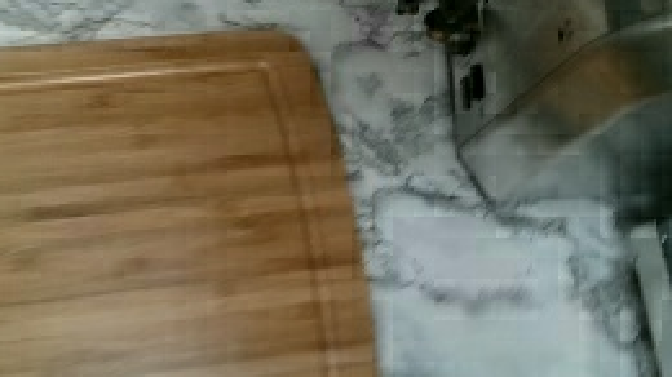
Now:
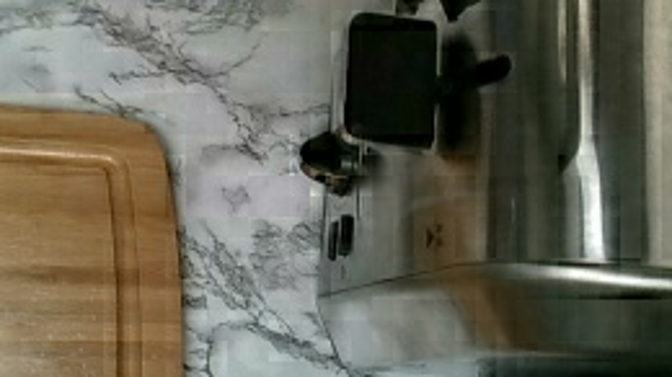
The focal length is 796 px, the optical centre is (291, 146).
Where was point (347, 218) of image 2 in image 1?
[476, 67]
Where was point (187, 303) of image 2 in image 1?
[347, 177]
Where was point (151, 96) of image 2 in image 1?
[283, 12]
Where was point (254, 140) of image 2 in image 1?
[377, 33]
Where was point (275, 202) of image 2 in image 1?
[404, 83]
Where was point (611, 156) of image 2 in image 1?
out of view
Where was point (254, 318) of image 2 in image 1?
[404, 182]
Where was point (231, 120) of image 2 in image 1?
[353, 20]
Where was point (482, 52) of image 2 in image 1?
out of view
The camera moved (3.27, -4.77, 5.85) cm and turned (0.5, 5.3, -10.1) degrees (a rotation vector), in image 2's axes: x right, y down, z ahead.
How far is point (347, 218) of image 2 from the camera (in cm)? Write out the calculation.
Match in image 1: (476, 67)
Lens distortion: small
With the camera's turn undone = (476, 67) rotated by (-0.5, -5.3, 10.1) degrees = (410, 102)
Parallax in y = 102 - 218 = -116 px
Pixels from centre = 102 - 146 = -44 px
Depth = (focal length * move down - pixels from centre * move ahead) / parallax = (796 * (-4.77) - (-44) * 5.85) / (-116) = (-3796.92 - (-257.4)) / (-116) = -3539.52 / (-116) = 30.5 cm
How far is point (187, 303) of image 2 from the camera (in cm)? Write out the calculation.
Match in image 1: (347, 177)
Lens distortion: small
With the camera's turn undone = (347, 177) rotated by (-0.5, -5.3, 10.1) degrees = (267, 187)
Parallax in y = 187 - 303 = -116 px
Pixels from centre = 187 - 146 = 41 px
Depth = (focal length * move down - pixels from centre * move ahead) / parallax = (796 * (-4.77) - 41 * 5.85) / (-116) = (-3796.92 - 239.85) / (-116) = -4036.77 / (-116) = 34.8 cm
